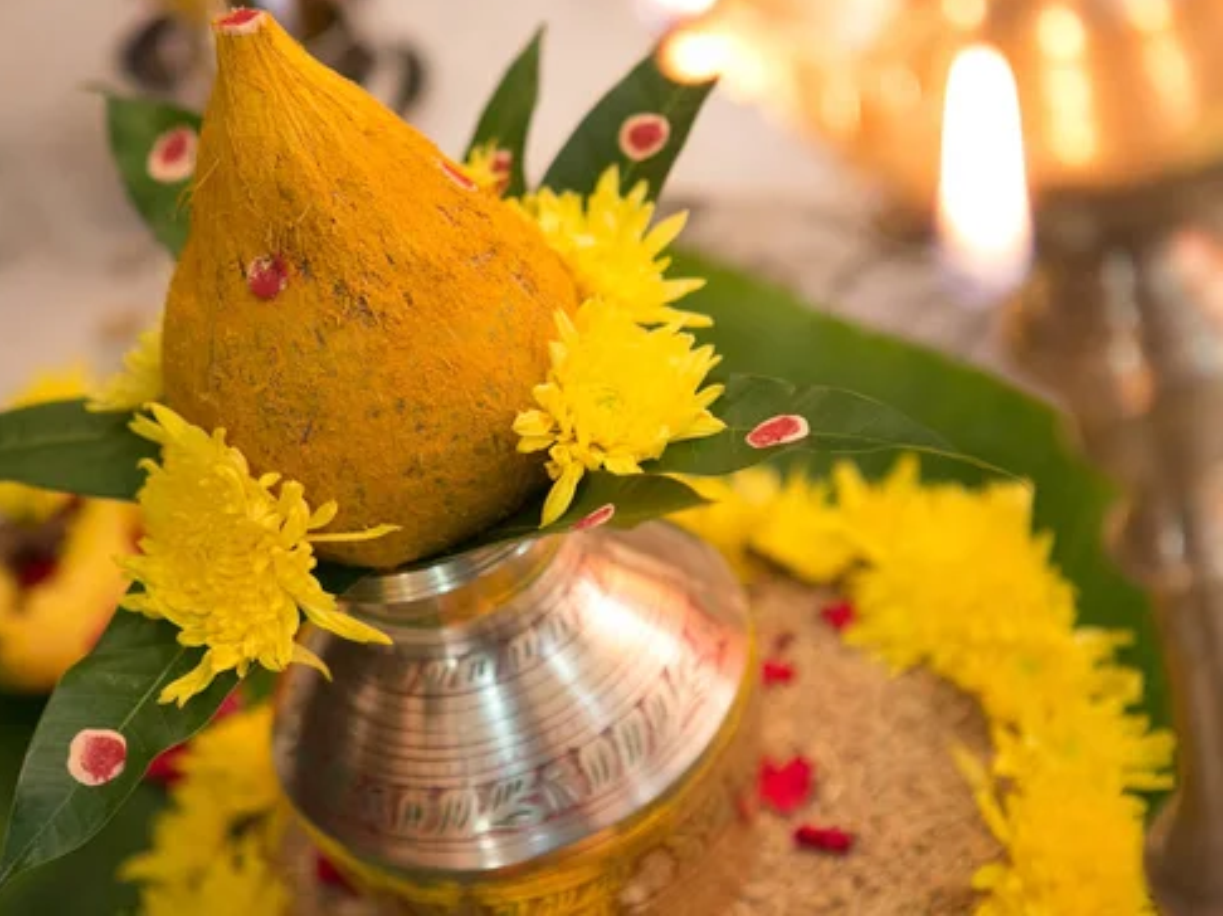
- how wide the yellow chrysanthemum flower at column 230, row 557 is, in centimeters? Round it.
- 6 cm
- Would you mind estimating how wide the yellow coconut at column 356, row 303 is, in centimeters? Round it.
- 9 cm
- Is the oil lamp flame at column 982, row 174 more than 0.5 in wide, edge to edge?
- yes
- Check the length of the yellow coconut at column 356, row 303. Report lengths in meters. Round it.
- 0.12 m
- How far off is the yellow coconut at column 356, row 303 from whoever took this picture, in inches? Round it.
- 19 in
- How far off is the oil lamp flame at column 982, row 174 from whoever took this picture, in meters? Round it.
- 0.68 m
